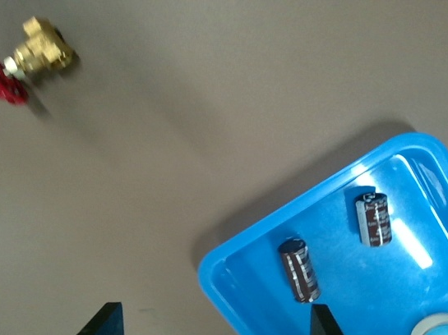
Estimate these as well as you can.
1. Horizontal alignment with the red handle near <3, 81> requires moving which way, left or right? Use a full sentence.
Relative to my fingers, the red handle near <3, 81> is on my left.
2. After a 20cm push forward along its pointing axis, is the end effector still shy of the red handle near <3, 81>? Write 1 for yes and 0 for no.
0
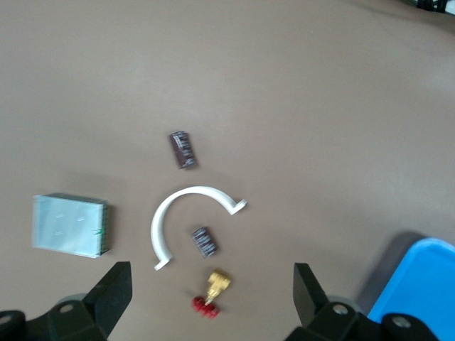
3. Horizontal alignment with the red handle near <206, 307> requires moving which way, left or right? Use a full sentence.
Relative to my fingers, the red handle near <206, 307> is on my left.
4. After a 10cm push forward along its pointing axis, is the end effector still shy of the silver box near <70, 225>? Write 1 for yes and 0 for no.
1
